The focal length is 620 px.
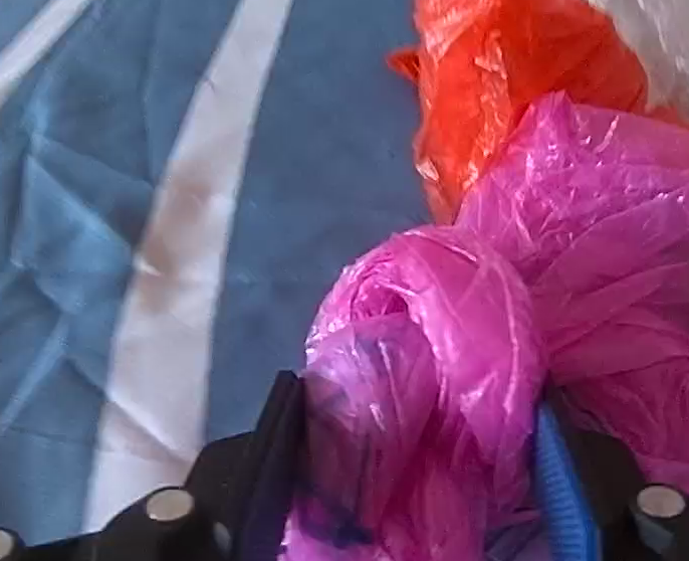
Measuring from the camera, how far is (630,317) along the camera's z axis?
0.127 m

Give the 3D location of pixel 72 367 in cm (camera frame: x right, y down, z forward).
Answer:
(-7.8, 2.5, 16.3)

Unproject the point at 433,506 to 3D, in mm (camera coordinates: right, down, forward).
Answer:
(15, 41, 106)

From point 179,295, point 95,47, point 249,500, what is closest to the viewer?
point 249,500

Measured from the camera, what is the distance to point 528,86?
13.6 cm

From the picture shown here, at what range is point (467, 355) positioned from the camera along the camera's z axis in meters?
0.107

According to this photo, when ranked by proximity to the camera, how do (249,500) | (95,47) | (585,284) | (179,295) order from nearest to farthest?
(249,500) → (585,284) → (179,295) → (95,47)

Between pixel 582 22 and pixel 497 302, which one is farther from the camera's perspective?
pixel 582 22

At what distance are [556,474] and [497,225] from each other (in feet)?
0.212

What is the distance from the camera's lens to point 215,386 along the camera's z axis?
16.1 centimetres

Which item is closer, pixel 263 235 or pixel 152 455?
pixel 152 455

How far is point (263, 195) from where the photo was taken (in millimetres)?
211

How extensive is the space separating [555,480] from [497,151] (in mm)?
82

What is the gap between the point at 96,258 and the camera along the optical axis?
191 mm

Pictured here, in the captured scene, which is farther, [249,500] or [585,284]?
[585,284]

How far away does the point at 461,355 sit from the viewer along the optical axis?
0.352 ft

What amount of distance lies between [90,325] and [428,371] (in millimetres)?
111

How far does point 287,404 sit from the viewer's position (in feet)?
0.348

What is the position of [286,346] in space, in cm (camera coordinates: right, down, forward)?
(-1.6, 1.8, 17.0)

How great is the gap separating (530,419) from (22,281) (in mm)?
161

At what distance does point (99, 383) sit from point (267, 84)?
154 millimetres

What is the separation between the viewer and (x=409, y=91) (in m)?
0.256

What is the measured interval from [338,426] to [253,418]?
53mm
